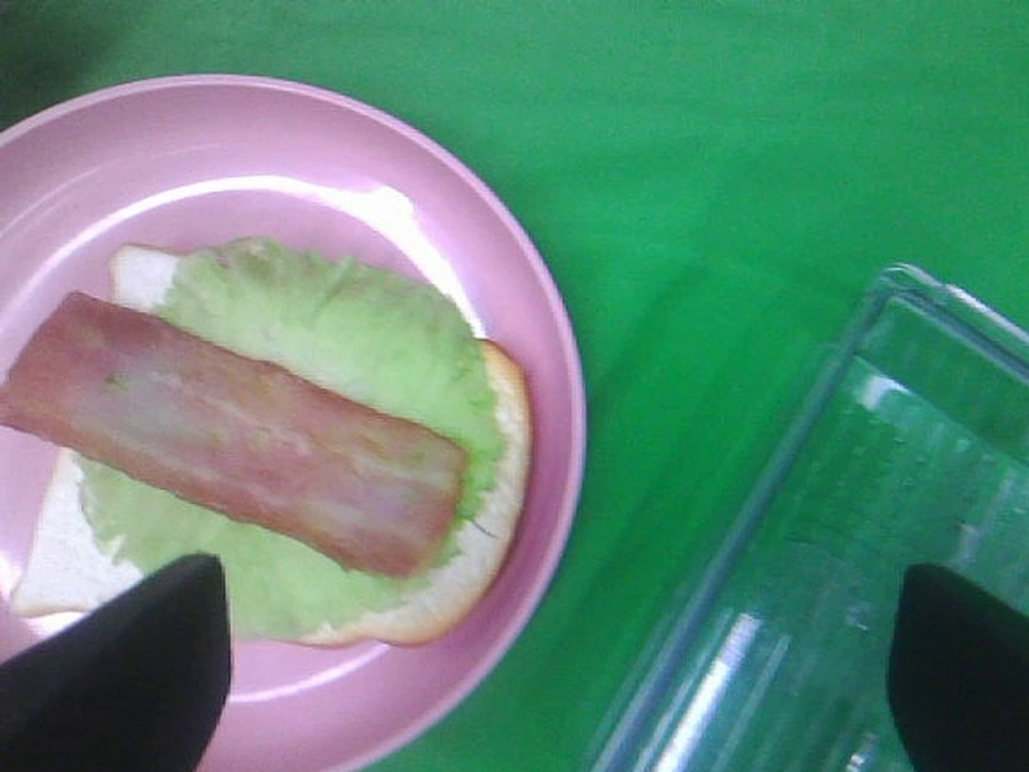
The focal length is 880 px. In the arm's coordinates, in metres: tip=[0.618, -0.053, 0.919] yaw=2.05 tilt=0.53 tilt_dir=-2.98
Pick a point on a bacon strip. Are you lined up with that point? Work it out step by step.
Bacon strip: at (219, 426)
Where the gripper would land: (464, 566)
Gap right in the image ≈ -0.071 m
Gap up in the image ≈ 0.039 m
Image right, in the arm's axes = (cos(yaw), sin(yaw)) = (cos(2.05), sin(2.05)) = (-0.461, 0.887)
Image up, in the arm's axes = (-sin(yaw), cos(yaw)) = (-0.887, -0.461)
Move = gap right × image right + gap up × image up = -0.071 × (-0.461, 0.887) + 0.039 × (-0.887, -0.461) = (-0.002, -0.081) m
Target = tip + move = (0.618, -0.053) + (-0.002, -0.081) = (0.616, -0.134) m
Distance to move = √((-0.002)² + (-0.081)²) = 0.081 m
Lined up (within 0.02 m)? 0.081 ≥ 0.02, so no
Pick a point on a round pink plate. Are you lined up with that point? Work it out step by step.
Round pink plate: at (183, 164)
Where the gripper would land: (464, 566)
Gap right in the image ≈ -0.088 m
Gap up in the image ≈ 0.123 m
Image right, in the arm's axes = (cos(yaw), sin(yaw)) = (cos(2.05), sin(2.05)) = (-0.461, 0.887)
Image up, in the arm's axes = (-sin(yaw), cos(yaw)) = (-0.887, -0.461)
Move = gap right × image right + gap up × image up = -0.088 × (-0.461, 0.887) + 0.123 × (-0.887, -0.461) = (-0.069, -0.135) m
Target = tip + move = (0.618, -0.053) + (-0.069, -0.135) = (0.549, -0.188) m
Distance to move = √((-0.069)² + (-0.135)²) = 0.152 m
Lined up (within 0.02 m)? 0.152 ≥ 0.02, so no
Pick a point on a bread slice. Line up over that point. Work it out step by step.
Bread slice: at (68, 577)
Where the gripper would land: (464, 566)
Gap right in the image ≈ -0.108 m
Gap up in the image ≈ -0.002 m
Image right, in the arm's axes = (cos(yaw), sin(yaw)) = (cos(2.05), sin(2.05)) = (-0.461, 0.887)
Image up, in the arm's axes = (-sin(yaw), cos(yaw)) = (-0.887, -0.461)
Move = gap right × image right + gap up × image up = -0.108 × (-0.461, 0.887) + (-0.002) × (-0.887, -0.461) = (0.052, -0.095) m
Target = tip + move = (0.618, -0.053) + (0.052, -0.095) = (0.670, -0.148) m
Distance to move = √(0.052² + (-0.095)²) = 0.108 m
Lined up to begin with (within 0.02 m)? 0.108 ≥ 0.02, so no
